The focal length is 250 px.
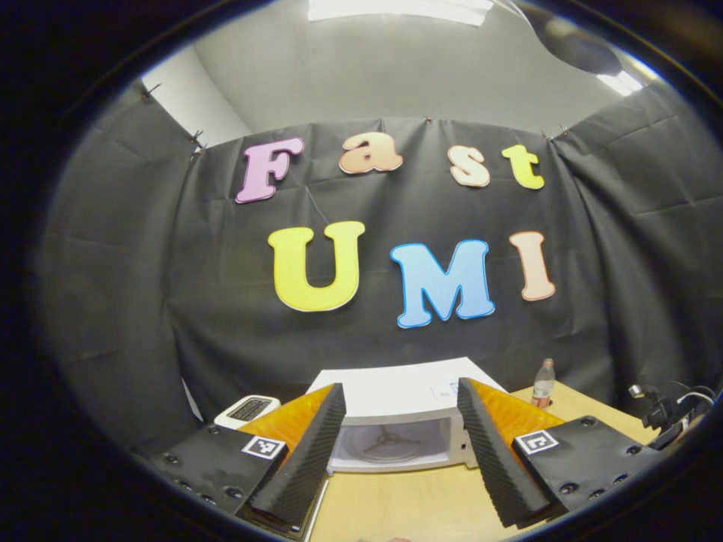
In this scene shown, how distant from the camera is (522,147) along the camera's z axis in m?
0.892

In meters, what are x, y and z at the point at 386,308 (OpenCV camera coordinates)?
(0.081, 0.139, 0.779)

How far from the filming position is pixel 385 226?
2.737 feet

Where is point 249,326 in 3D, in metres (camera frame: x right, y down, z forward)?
(-0.400, 0.215, 0.767)

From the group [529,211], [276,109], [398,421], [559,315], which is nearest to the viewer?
[398,421]

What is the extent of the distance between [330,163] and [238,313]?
74.6 centimetres

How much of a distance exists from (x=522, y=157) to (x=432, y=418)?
1289mm

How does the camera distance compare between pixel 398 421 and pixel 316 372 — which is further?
pixel 316 372

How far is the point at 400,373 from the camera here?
1.862 ft

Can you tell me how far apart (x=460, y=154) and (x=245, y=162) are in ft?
3.191

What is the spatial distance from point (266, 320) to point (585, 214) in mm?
1476

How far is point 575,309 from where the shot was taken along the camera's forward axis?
0.688 m

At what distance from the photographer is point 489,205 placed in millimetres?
836

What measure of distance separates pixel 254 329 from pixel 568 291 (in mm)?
1231

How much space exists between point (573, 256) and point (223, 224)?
1.484 m

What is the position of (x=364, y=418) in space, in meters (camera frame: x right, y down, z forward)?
(-0.006, 0.307, 0.368)

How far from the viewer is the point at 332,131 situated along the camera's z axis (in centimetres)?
94.2

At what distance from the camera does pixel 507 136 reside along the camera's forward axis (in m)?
0.917

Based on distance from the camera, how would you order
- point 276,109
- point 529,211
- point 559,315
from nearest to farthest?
point 559,315 < point 529,211 < point 276,109

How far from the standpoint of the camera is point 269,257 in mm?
819

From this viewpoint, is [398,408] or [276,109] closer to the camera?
[398,408]

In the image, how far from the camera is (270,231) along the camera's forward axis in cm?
84.3
